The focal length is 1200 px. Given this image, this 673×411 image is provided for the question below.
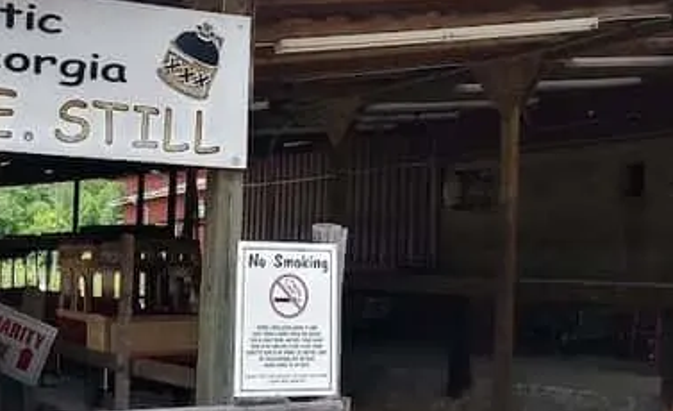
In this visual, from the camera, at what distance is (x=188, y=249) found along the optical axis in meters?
8.79

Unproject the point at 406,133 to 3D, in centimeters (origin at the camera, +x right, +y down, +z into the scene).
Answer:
(80, -85, 1427)

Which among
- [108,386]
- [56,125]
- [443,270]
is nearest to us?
[56,125]

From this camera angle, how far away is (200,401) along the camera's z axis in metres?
5.01

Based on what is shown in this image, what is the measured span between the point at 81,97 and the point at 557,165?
9367 mm

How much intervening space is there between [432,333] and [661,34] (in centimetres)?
725

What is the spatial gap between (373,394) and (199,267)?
11.0 feet

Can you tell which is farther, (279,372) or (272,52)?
(272,52)

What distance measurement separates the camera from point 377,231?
14.9m

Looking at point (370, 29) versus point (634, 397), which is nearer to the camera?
point (370, 29)

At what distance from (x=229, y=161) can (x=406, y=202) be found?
32.0 ft

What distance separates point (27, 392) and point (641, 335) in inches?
233

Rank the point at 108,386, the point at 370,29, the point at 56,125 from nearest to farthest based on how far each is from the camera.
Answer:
the point at 56,125 → the point at 370,29 → the point at 108,386

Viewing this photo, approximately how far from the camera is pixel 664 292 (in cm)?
837

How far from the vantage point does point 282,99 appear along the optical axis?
10224 mm

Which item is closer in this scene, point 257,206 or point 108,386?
point 108,386

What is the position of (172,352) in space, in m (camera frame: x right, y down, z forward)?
(-1.11, 1.00, 8.10)

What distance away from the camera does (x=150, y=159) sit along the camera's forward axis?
15.6ft

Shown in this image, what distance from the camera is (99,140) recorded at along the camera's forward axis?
4.66 m

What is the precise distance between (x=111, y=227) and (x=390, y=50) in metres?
3.83

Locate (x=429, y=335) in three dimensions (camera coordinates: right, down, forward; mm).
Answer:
(1082, 1532, 14506)

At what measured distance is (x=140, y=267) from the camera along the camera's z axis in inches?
331

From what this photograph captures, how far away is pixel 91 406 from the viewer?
9.27 meters
